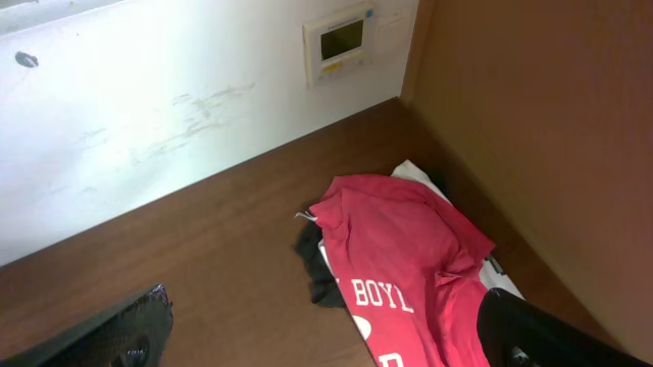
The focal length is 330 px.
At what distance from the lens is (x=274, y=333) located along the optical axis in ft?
1.737

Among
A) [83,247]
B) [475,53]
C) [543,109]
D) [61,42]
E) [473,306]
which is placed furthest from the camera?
[83,247]

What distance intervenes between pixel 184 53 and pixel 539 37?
1.605ft

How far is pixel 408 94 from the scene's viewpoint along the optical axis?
77.7cm

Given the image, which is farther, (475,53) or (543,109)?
(475,53)

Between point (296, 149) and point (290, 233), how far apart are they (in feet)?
0.638

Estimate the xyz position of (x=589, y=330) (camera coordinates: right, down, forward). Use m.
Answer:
(0.426, 0.238, 0.526)

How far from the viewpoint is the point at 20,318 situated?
54.6 cm

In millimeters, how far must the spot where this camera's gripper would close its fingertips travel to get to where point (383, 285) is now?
471

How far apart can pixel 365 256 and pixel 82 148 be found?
471 mm

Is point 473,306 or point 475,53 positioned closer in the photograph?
point 473,306

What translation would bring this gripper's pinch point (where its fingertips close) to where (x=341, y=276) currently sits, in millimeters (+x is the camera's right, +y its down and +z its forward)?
(30, 121, 456)

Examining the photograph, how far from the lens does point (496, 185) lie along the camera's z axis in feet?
2.080

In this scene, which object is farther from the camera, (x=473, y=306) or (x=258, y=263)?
(x=258, y=263)

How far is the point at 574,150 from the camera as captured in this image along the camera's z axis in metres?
0.468

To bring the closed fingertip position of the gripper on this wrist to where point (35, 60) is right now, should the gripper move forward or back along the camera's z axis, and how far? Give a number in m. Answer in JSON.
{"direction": "forward", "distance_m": 0.274}

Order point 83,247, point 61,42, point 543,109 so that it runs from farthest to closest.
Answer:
point 83,247
point 543,109
point 61,42

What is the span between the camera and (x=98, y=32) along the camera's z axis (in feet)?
1.237

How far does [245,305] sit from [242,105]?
34.1 centimetres

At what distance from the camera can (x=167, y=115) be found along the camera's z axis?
514 mm

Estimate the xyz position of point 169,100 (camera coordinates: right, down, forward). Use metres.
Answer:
(-0.231, -0.124, 0.495)

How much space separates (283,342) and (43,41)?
502 millimetres

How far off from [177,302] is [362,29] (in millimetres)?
563

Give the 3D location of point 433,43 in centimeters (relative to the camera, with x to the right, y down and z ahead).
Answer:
(21.5, -27.4, 64.6)

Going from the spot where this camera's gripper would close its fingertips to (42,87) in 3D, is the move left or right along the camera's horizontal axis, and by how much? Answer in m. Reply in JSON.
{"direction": "left", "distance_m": 0.338}

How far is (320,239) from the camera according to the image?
0.595m

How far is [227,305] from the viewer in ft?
1.813
